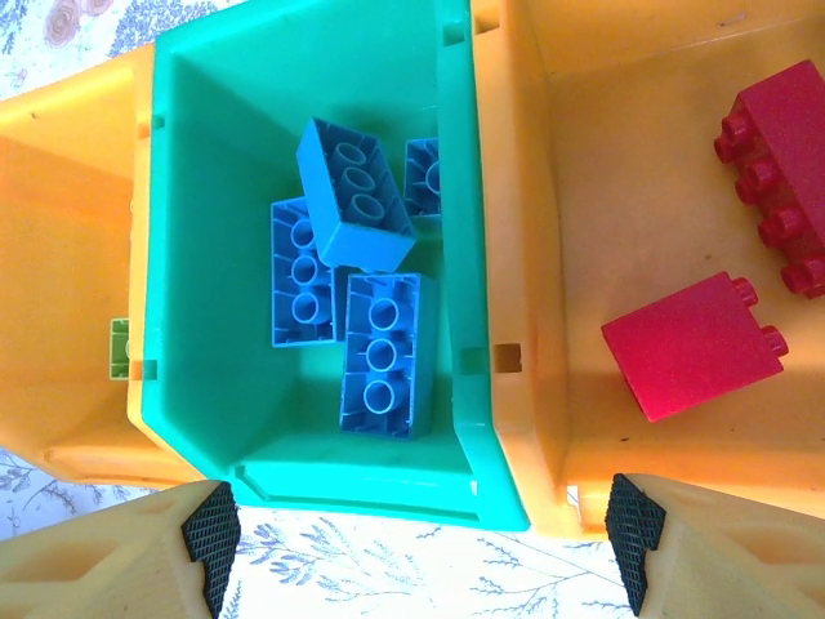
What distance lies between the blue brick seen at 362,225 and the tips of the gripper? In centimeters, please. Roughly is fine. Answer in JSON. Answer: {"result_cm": 11}
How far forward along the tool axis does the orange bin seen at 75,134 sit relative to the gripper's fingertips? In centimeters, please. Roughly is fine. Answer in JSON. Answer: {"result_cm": 18}
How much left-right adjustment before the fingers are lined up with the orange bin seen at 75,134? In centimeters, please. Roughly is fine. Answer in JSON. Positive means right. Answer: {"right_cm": -16}
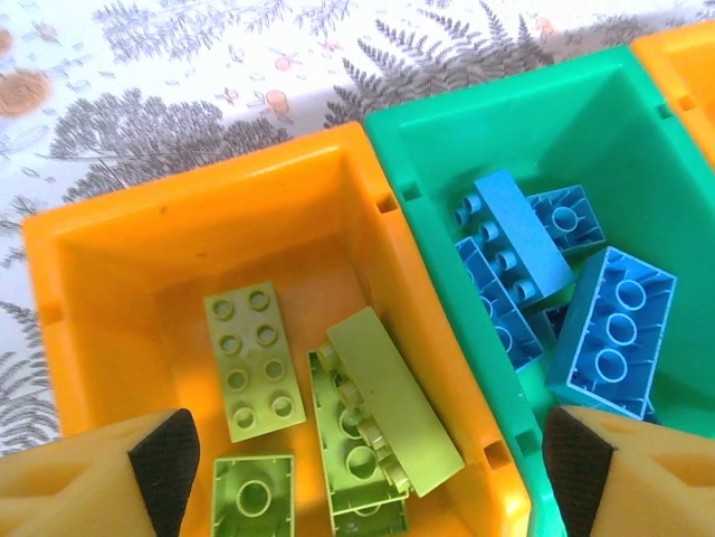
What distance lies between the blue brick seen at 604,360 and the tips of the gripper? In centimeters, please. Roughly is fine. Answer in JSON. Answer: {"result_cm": 13}
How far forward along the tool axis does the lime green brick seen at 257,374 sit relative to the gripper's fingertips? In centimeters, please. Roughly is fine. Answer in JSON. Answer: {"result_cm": 8}
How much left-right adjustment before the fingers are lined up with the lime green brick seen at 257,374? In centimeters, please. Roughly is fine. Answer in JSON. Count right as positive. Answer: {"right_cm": -5}
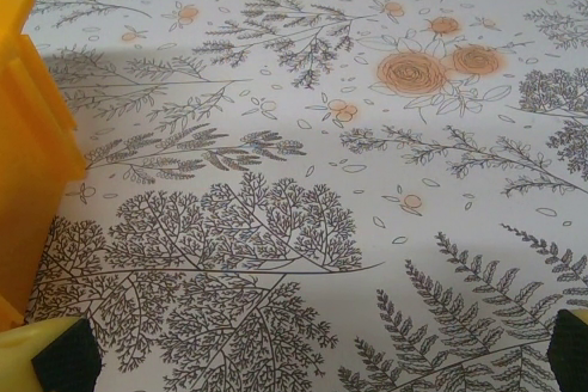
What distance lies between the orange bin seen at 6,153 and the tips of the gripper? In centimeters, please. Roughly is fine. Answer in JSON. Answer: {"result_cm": 14}
